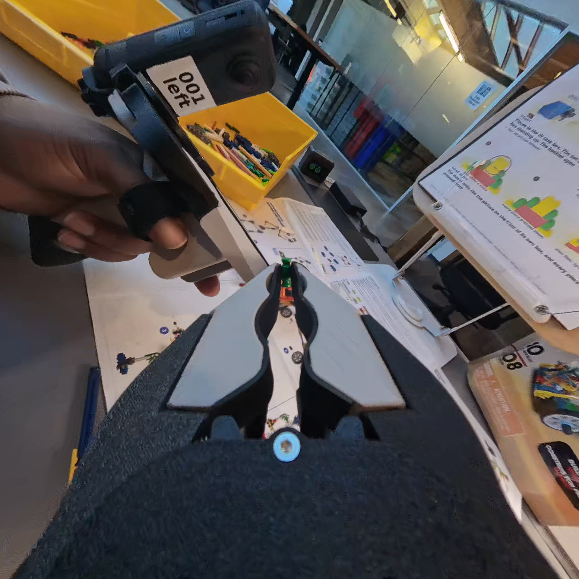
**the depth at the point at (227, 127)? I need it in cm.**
Somewhere near 54.5 cm.

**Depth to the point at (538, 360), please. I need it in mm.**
382 mm, roughly.

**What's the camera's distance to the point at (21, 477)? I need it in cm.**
It's 12.2 cm away.

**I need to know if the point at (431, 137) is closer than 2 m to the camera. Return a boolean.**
False

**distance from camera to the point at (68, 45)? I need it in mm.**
Close to 294 mm.

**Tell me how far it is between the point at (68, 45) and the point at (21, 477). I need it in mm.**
approx 446 mm

